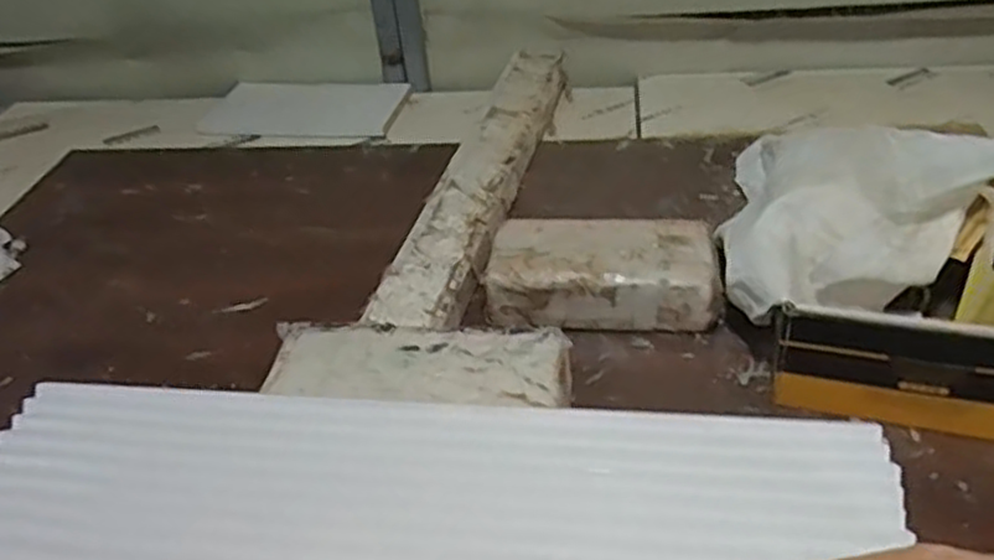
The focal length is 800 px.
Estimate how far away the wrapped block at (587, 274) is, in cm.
75.2
